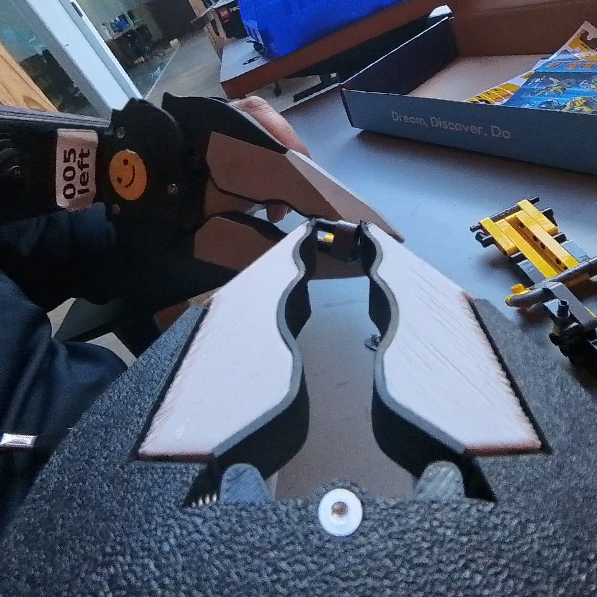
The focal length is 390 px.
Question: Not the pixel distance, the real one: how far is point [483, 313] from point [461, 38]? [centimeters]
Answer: 61.3 cm

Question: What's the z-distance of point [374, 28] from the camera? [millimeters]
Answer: 607 mm

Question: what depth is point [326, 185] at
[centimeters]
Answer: 16.9 cm

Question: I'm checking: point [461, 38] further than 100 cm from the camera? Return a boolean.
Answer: false

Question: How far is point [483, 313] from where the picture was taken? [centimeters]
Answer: 8.8 cm

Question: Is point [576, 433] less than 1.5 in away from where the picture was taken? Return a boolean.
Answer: false

